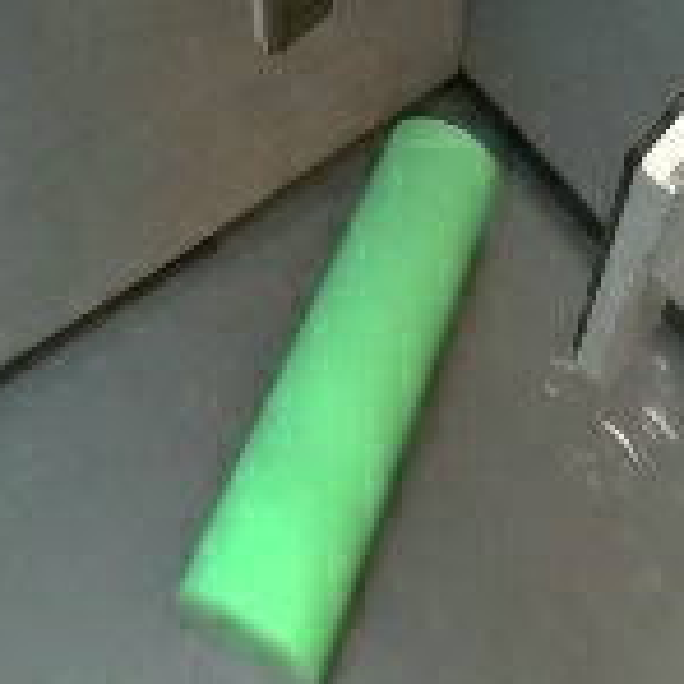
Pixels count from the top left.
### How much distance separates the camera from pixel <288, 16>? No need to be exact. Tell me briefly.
Relative to the camera, pixel <288, 16> sits at a depth of 18 cm.

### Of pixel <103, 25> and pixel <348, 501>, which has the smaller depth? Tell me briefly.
Measured from the camera, the closer of pixel <103, 25> and pixel <348, 501> is pixel <348, 501>.

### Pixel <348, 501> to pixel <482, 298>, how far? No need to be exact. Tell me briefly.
Measured point to point, pixel <348, 501> and pixel <482, 298> are 9 cm apart.

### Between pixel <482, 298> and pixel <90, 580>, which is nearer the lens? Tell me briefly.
Between pixel <90, 580> and pixel <482, 298>, the one more in the foreground is pixel <90, 580>.

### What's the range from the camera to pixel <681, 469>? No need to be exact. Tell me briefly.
The camera sees pixel <681, 469> at a depth of 23 cm.

